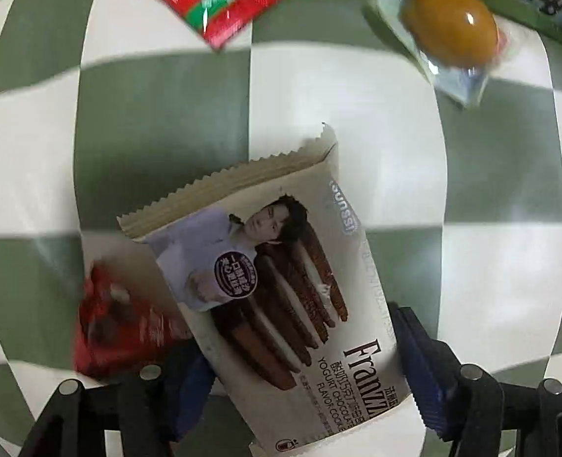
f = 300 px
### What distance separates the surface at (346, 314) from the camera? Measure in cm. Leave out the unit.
8.3

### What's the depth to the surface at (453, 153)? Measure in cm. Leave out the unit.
10.3

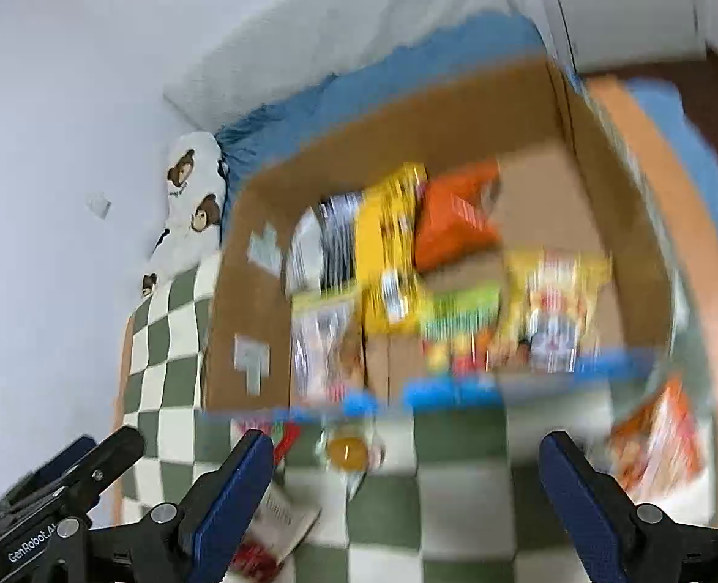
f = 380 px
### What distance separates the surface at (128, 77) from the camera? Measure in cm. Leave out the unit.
126.5

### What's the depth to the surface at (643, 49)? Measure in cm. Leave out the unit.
109.1

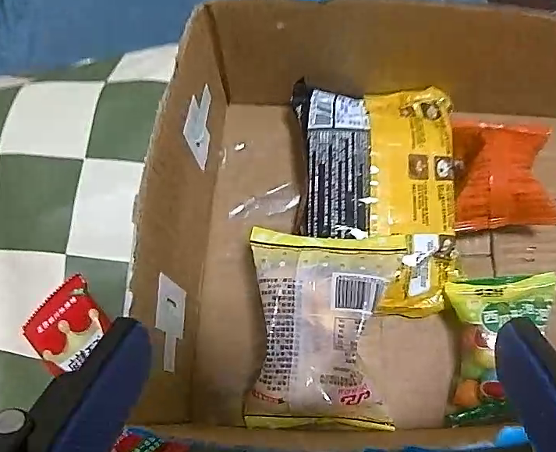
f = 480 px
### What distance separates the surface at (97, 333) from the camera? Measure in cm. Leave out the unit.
27.8

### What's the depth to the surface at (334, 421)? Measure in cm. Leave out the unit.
23.6

